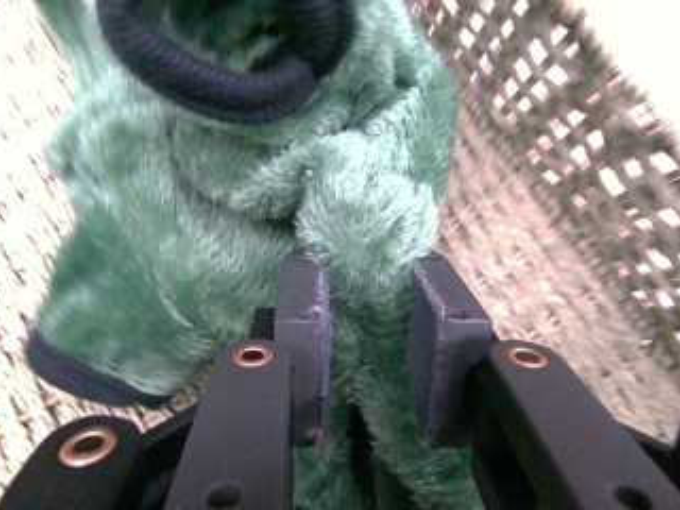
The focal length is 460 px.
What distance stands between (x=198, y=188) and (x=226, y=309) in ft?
0.119

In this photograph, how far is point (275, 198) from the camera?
107 mm

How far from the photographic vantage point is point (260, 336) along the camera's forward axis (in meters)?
0.084

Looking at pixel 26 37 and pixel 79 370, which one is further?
pixel 26 37

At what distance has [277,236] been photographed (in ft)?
0.373

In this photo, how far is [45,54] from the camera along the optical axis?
17.9 cm

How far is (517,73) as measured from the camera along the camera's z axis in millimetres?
148

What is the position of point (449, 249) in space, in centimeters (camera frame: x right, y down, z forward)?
(4.1, -0.2, 17.4)

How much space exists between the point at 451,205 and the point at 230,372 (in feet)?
0.423

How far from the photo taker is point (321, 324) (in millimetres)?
79

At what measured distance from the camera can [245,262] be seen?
0.113 metres

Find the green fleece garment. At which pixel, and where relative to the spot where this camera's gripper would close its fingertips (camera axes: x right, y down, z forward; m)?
[222, 224], offset (-0.035, -0.015, 0.002)

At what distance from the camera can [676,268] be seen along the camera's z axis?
13.9cm

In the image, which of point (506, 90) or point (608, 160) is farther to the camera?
point (506, 90)

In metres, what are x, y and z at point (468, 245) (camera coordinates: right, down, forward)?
(0.048, -0.004, 0.175)

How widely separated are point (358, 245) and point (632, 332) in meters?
0.131

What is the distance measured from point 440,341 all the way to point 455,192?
0.360 feet

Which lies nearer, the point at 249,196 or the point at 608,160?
the point at 249,196
